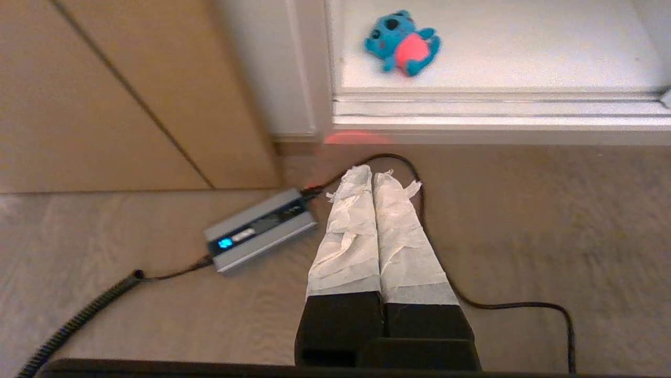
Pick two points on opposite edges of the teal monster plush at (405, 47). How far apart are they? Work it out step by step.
True size ≈ 15.5 cm
Endpoints: (374, 26), (428, 63)
Apparent size = √((428 − 374)² + (63 − 26)²) = 65 px
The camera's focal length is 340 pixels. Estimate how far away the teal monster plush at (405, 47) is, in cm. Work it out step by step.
Depth = focal length × true size ÷ apparent size = 340 × 15.5 ÷ 65 = 81.1 cm
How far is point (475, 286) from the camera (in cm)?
68.9
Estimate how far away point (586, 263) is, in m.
0.70
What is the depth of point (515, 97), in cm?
79.2
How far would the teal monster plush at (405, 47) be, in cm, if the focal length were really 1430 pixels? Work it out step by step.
Depth = focal length × true size ÷ apparent size = 1430 × 15.5 ÷ 65 = 341.0 cm
